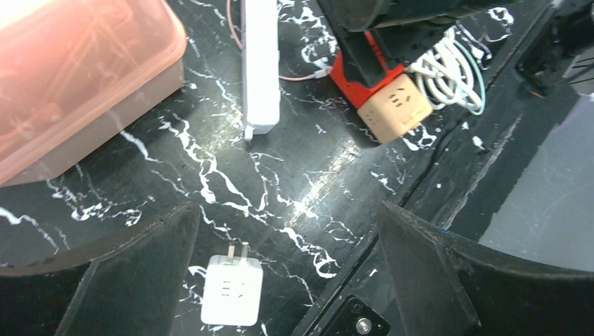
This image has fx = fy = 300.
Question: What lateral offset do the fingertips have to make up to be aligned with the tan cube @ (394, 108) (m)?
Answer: Estimate: 0.120 meters to the right.

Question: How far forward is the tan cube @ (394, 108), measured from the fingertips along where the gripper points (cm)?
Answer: Approximately 19.3 centimeters.

